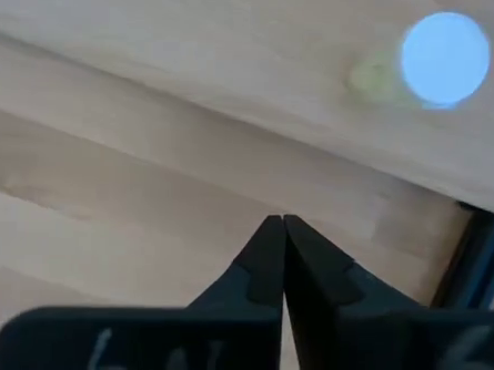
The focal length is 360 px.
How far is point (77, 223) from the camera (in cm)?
21.8
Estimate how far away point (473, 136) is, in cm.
16.8
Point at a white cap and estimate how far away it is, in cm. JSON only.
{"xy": [444, 50], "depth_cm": 10.1}
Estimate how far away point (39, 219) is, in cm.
21.8
